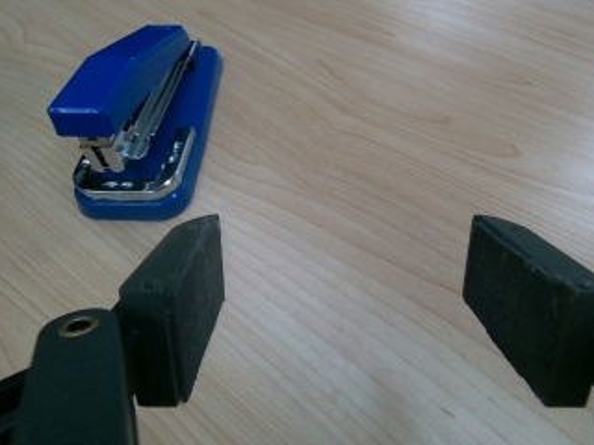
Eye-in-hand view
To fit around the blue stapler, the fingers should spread 0.076 meters.
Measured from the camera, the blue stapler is 0.179 meters away.
